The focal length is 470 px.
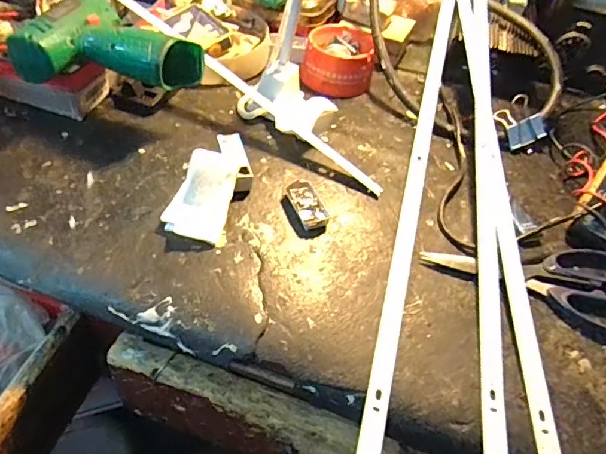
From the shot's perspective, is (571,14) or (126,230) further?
(571,14)

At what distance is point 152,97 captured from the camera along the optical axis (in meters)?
0.483

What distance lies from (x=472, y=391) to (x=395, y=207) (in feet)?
0.562

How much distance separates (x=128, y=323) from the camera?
342 mm

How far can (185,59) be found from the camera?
0.430 m

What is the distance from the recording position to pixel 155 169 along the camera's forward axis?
426mm

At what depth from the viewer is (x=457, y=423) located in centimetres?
32.0

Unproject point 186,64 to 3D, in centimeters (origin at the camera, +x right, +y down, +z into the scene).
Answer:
(-10.8, -15.1, 43.0)

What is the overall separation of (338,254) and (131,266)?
0.545ft

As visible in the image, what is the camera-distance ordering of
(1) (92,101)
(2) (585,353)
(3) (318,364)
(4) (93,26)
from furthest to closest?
(1) (92,101), (4) (93,26), (2) (585,353), (3) (318,364)

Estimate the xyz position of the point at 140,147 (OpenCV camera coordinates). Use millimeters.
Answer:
(-156, -76, 441)

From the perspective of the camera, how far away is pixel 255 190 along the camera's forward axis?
1.390 feet

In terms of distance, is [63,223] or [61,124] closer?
[63,223]

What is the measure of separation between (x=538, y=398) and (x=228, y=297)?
0.229 m

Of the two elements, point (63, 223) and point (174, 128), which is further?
point (174, 128)

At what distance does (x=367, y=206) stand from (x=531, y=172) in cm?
19.8

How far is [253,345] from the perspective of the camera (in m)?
0.332

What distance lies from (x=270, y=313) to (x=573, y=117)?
46.0 cm

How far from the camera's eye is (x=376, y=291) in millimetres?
375

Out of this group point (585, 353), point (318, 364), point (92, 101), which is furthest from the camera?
point (92, 101)

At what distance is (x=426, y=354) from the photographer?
1.140 ft

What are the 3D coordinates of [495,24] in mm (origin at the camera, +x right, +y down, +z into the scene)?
(238, -252, 590)

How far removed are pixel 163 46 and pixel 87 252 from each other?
18.7cm
